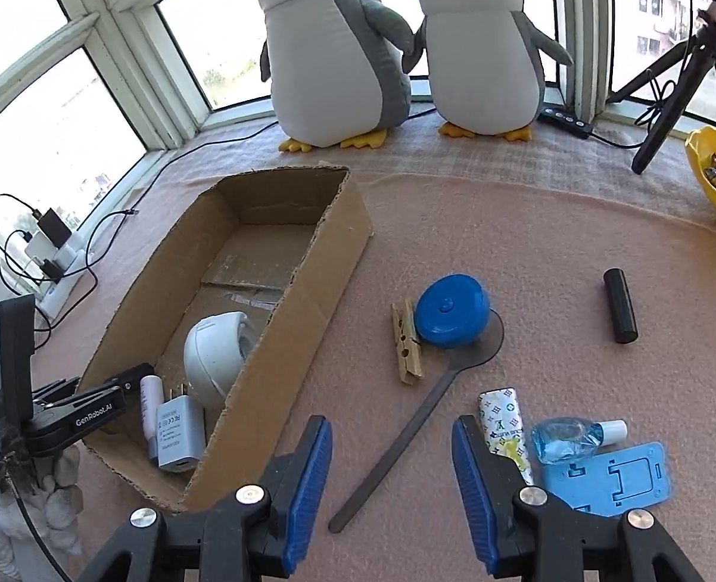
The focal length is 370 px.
The depth of the surface at x=502, y=519 is 6.4 cm.
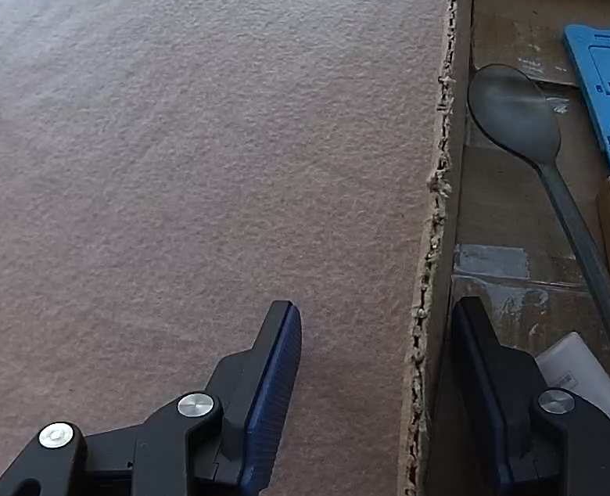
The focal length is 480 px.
The depth of the surface at x=5, y=144 is 18.2 cm.
